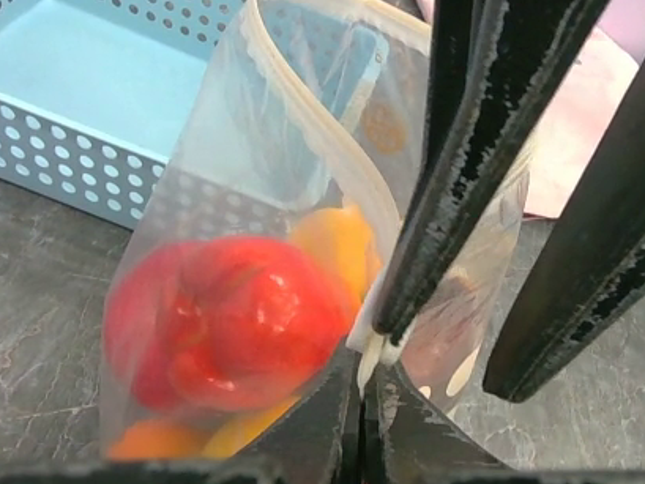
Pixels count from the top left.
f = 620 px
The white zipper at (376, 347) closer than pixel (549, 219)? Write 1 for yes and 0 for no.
1
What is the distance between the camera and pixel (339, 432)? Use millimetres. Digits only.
88
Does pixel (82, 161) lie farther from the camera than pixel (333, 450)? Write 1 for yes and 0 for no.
1
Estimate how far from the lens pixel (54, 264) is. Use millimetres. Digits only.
382
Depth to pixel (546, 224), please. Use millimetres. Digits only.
507
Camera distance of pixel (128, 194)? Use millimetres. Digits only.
363
